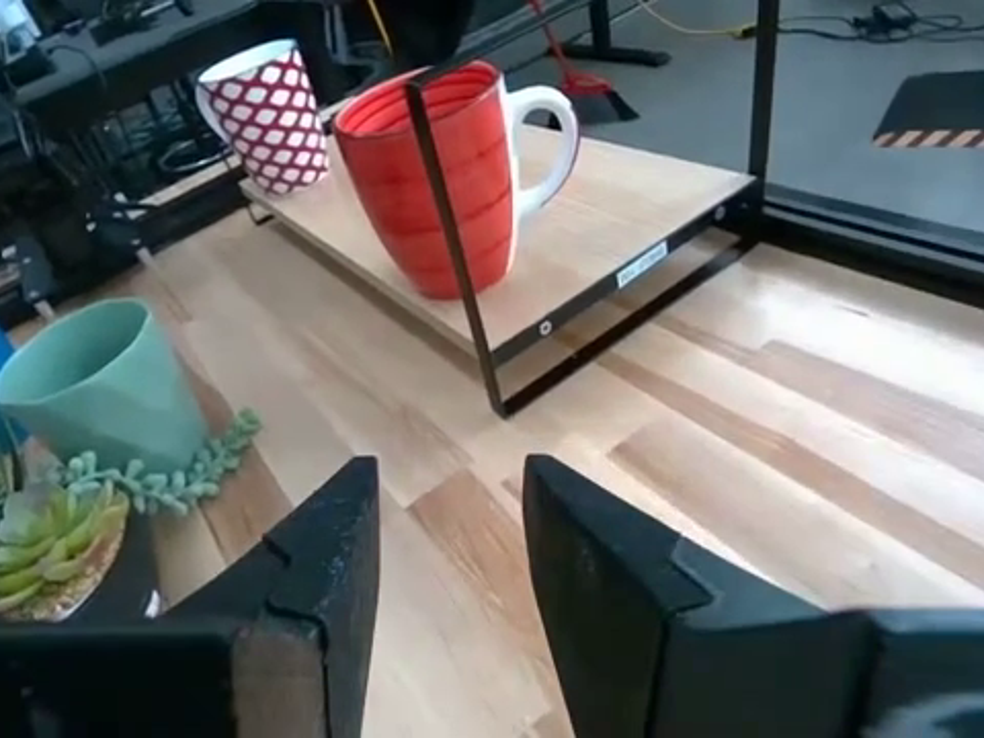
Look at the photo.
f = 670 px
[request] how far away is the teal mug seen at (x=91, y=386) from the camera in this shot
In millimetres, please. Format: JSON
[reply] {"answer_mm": 319}
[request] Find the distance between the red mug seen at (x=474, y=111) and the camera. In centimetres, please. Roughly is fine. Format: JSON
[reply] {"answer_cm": 30}
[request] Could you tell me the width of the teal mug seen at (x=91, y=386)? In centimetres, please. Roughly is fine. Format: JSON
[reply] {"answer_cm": 8}
